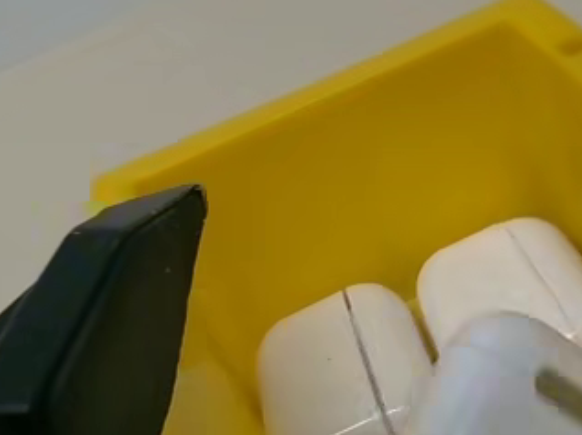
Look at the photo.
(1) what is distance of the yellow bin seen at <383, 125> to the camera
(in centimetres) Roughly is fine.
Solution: 18
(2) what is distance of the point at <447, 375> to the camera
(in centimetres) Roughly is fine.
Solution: 15
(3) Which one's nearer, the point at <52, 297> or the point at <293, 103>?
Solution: point at <52, 297>
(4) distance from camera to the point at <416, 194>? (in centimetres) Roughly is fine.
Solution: 19
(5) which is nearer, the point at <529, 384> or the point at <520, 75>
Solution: point at <529, 384>
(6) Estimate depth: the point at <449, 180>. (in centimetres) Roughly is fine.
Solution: 19
